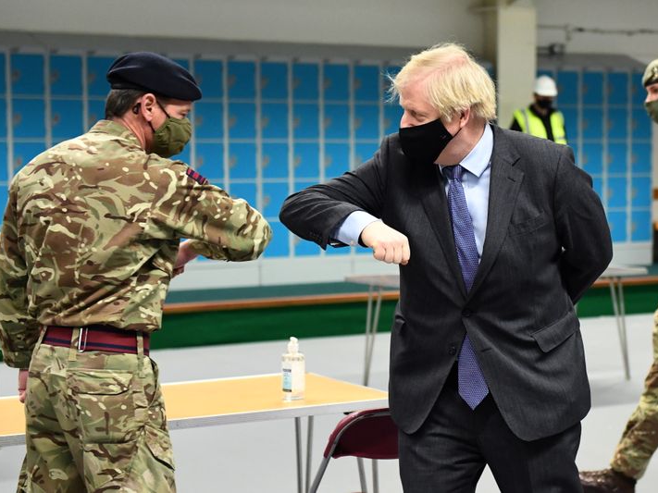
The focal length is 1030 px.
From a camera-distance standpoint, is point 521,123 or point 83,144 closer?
point 83,144

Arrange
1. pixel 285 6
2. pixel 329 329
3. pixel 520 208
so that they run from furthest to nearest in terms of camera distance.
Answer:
pixel 285 6 > pixel 329 329 > pixel 520 208

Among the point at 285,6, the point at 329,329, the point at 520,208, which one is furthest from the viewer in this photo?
the point at 285,6

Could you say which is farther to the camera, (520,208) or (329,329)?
(329,329)

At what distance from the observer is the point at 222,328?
8.52 m

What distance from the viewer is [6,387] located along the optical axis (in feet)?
21.5

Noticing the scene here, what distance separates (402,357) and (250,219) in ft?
1.51

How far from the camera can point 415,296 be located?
212cm

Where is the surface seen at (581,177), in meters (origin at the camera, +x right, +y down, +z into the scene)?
(0.51, -0.14, 2.08)

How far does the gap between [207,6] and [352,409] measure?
26.3ft

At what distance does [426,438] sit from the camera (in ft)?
6.92

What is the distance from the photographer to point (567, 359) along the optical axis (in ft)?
6.85

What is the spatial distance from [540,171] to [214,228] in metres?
0.71

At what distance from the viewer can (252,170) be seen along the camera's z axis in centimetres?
1055

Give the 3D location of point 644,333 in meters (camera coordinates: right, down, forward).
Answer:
(2.66, 0.73, 8.73)

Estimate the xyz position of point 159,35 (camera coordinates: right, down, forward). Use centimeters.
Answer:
(-168, -209, 1024)

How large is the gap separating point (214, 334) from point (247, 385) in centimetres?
513

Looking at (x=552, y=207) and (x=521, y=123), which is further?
(x=521, y=123)

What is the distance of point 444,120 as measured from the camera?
2.07 metres

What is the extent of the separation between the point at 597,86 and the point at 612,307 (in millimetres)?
3553

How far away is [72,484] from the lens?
230 cm

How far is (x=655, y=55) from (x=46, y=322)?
1170cm

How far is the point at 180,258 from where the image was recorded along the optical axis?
8.15 ft
